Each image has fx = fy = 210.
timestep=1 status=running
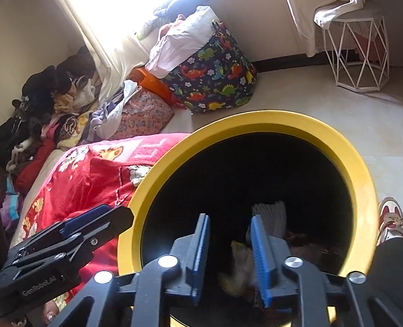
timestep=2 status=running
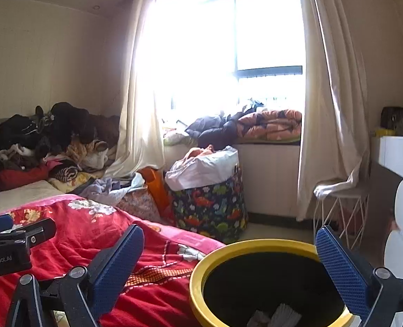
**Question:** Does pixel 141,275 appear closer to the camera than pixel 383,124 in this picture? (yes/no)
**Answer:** yes

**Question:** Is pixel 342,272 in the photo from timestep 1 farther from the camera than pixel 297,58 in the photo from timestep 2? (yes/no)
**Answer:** no

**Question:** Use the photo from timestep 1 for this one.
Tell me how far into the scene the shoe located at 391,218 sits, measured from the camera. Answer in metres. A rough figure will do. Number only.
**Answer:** 0.38

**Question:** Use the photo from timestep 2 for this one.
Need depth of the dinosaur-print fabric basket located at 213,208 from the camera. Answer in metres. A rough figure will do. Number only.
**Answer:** 1.32

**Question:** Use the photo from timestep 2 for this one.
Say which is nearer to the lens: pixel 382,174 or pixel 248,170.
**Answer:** pixel 382,174

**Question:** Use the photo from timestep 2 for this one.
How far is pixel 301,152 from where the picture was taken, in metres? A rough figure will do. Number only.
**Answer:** 1.22

